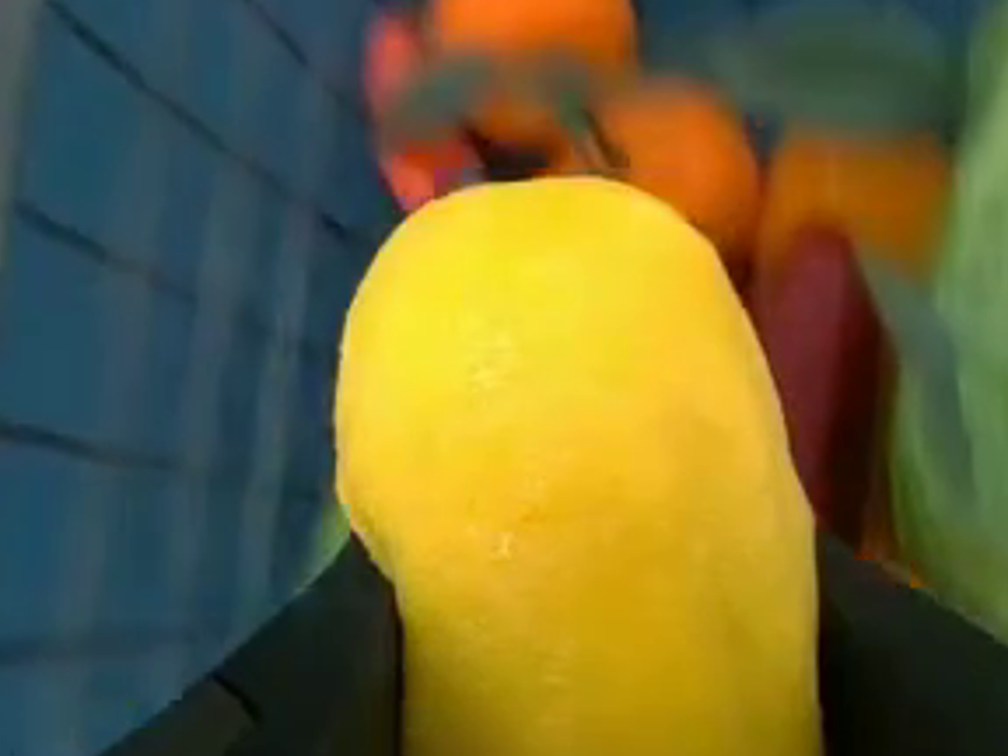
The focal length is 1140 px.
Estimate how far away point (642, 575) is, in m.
0.083
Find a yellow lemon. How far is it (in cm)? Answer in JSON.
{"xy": [565, 554], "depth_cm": 8.3}
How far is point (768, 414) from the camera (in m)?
0.093
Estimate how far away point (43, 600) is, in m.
0.261
